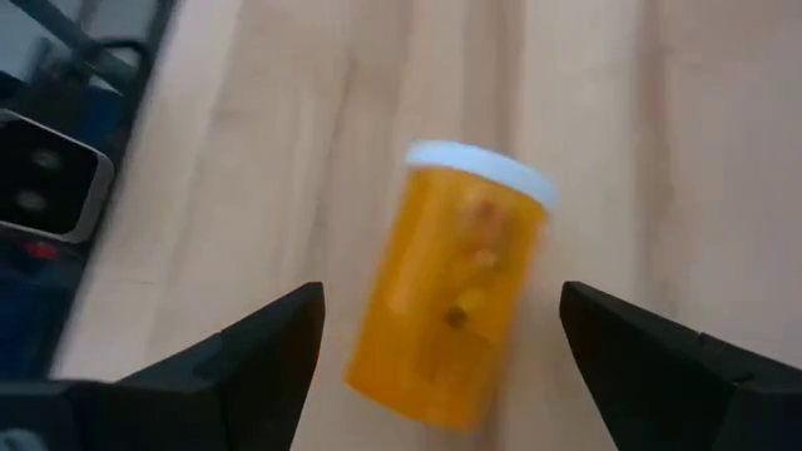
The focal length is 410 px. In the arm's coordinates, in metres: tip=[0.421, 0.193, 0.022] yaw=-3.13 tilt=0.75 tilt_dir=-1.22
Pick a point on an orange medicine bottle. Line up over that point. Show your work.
Orange medicine bottle: pixel (478, 202)
Going straight down, the gripper lands at: (442, 296)
Error right in the image ≈ 0.012 m
Error up in the image ≈ 0.022 m
Image right, in the arm's axes = (cos(yaw), sin(yaw)) = (cos(-3.13), sin(-3.13)) = (-1.000, -0.012)
Image up, in the arm's axes = (-sin(yaw), cos(yaw)) = (0.012, -1.000)
Move = error right * image right + error up * image up = 0.012 * (-1.000, -0.012) + 0.022 * (0.012, -1.000) = (-0.012, -0.022) m
Goal = tip + move = (0.421, 0.193) + (-0.012, -0.022) = (0.409, 0.171) m
Distance to move = sqrt((-0.012)^2 + (-0.022)^2) = 0.025 m
Already lined up (within 0.02 m)? 0.025 >= 0.02, so no
